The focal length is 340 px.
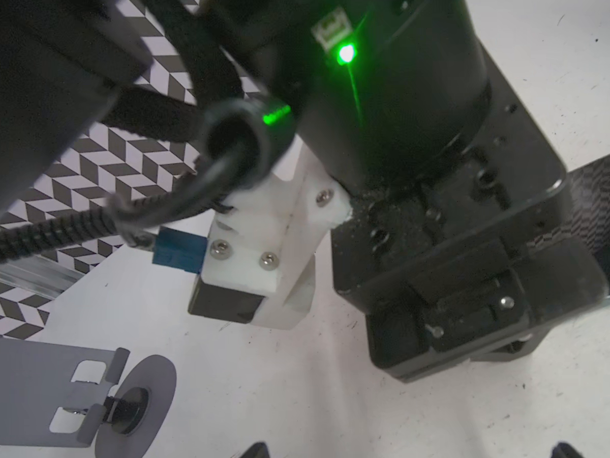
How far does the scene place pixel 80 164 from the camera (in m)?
0.520

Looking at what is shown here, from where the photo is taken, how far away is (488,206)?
0.069m

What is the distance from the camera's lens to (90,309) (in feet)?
1.556

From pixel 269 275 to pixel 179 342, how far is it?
0.218m

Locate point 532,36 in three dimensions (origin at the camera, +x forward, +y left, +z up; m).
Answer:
(0.233, -0.170, 0.137)

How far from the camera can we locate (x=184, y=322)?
0.335 m

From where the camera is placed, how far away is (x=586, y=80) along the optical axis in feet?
0.605

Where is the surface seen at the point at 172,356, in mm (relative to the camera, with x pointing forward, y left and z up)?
(321, 105, -102)

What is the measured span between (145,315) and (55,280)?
0.920 feet

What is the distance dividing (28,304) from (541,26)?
66.5 centimetres

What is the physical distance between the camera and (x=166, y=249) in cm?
14.2

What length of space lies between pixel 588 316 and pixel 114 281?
1.600ft

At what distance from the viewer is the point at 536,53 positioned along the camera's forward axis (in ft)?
0.731

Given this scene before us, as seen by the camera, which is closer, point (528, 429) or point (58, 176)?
point (528, 429)

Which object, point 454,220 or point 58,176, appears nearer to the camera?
point 454,220

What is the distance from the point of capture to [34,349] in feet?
0.890

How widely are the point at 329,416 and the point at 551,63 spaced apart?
260 millimetres

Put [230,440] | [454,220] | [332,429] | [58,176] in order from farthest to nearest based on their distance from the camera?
[58,176] → [230,440] → [332,429] → [454,220]

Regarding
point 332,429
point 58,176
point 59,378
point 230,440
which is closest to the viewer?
point 332,429

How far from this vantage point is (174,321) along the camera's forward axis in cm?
34.6

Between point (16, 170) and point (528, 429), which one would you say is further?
point (528, 429)

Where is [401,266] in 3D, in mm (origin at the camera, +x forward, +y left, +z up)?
(79, -24, -9)

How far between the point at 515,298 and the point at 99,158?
0.535 metres
